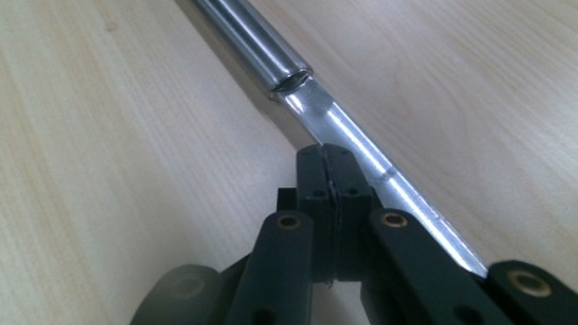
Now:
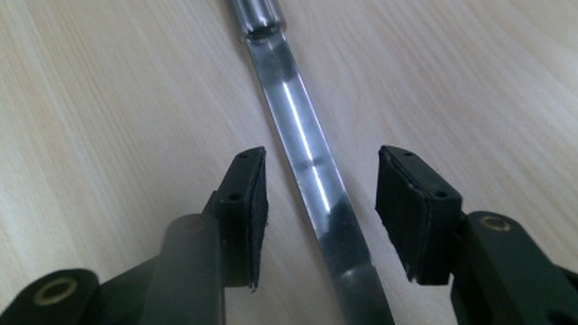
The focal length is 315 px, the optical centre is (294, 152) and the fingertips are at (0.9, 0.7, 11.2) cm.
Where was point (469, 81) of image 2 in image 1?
[561, 96]
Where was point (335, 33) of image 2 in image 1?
[422, 58]
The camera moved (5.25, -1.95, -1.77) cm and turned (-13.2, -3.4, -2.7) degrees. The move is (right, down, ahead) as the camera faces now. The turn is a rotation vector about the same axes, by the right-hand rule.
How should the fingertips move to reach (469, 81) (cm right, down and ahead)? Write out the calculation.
Match in image 1: (561, 96)
Lens distortion: small
Corrected for the turn = (561, 96) rotated by (13.2, 3.4, 2.7) degrees = (620, 26)
Disparity in x = 620 − 469 = 151 px
Pixels from centre = 620 − 294 = 326 px
Depth = (focal length × move right − pixels from centre × move ahead) ÷ disparity = (315 × 5.25 − 326 × (-1.77)) ÷ 151 = (1653.75 − (-577.02)) ÷ 151 = 2230.77 ÷ 151 = 14.8 cm
Right of the camera = (x − centre x) × depth ÷ focal length = (469 − 294) × 14.8 ÷ 315 = 8.2 cm
Down from the camera = (y − centre y) × depth ÷ focal length = (81 − 152) × 14.8 ÷ 315 = -3.3 cm
From the fingertips = (right, down, depth) − fingertips = (8.2, -3.3, 14.8) − (0.9, 0.7, 11.2) = (7.3, -4.0, 3.6) cm
Between the fingers? no
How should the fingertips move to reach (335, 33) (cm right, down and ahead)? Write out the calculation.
Match in image 1: (422, 58)
Lens distortion: small
Corrected for the turn = (422, 58) rotated by (13.2, 3.4, 2.7) degrees = (466, -25)
Disparity in x = 466 − 335 = 131 px
Pixels from centre = 466 − 294 = 172 px
Depth = (focal length × move right − pixels from centre × move ahead) ÷ disparity = (315 × 5.25 − 172 × (-1.77)) ÷ 131 = (1653.75 − (-304.44)) ÷ 131 = 1958.19 ÷ 131 = 14.9 cm
Right of the camera = (x − centre x) × depth ÷ focal length = (335 − 294) × 14.9 ÷ 315 = 1.9 cm
Down from the camera = (y − centre y) × depth ÷ focal length = (33 − 152) × 14.9 ÷ 315 = -5.6 cm
From the fingertips = (right, down, depth) − fingertips = (1.9, -5.6, 14.9) − (0.9, 0.7, 11.2) = (1.0, -6.3, 3.7) cm
Between the fingers? no
